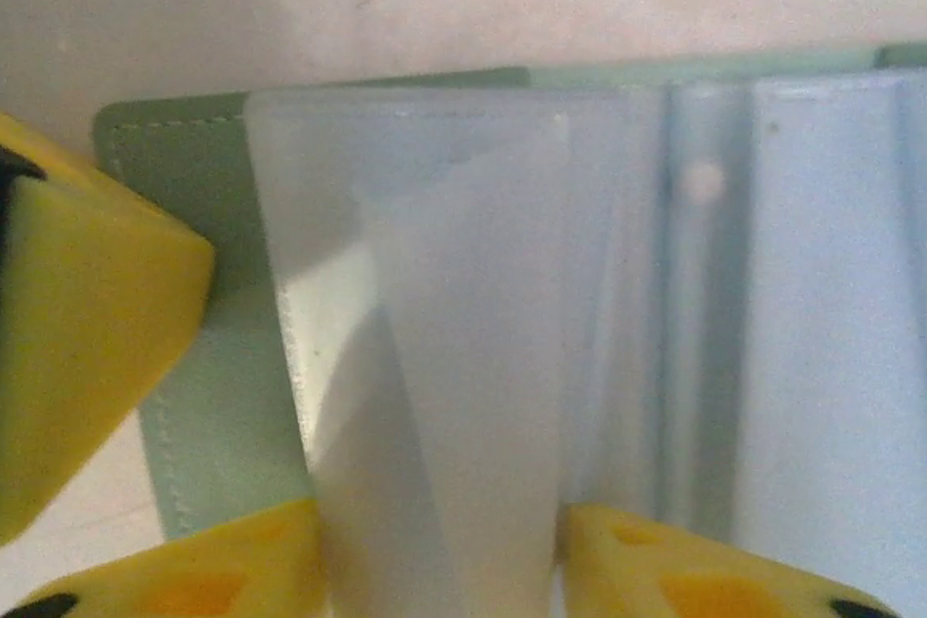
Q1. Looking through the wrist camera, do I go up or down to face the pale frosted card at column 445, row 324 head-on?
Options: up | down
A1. up

